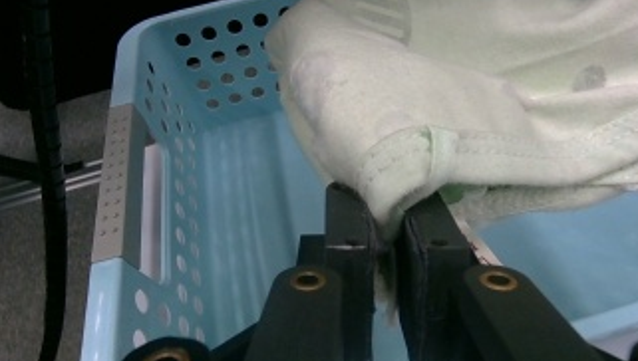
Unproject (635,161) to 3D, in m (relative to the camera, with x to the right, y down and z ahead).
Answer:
(0.075, -0.005, 0.098)

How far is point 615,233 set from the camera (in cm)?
20.6

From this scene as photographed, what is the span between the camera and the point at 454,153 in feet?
0.31

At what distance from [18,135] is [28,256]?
476mm

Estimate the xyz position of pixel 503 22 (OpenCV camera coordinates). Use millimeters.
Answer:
(47, -40, 108)

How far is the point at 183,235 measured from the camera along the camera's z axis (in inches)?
8.38

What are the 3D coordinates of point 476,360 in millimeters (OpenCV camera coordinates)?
(24, 27, 63)

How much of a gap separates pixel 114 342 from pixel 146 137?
100 mm

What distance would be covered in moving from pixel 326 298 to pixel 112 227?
0.12 metres

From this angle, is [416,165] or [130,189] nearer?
[416,165]

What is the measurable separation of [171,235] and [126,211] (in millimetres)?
38

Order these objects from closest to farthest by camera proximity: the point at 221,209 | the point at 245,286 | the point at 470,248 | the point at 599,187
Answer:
the point at 470,248
the point at 599,187
the point at 245,286
the point at 221,209

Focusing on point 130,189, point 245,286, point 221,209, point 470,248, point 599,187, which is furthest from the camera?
point 221,209

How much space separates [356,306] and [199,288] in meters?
0.15

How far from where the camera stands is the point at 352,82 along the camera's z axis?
0.10m

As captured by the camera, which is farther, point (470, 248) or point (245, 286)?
point (245, 286)

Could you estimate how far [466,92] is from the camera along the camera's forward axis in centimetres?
10.6

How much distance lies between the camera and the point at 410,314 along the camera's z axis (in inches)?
3.22

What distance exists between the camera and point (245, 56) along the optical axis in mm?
261

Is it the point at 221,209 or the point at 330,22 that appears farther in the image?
the point at 221,209

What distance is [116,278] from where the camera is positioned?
146 millimetres

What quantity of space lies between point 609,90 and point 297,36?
0.08 metres

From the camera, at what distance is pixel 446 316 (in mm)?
76
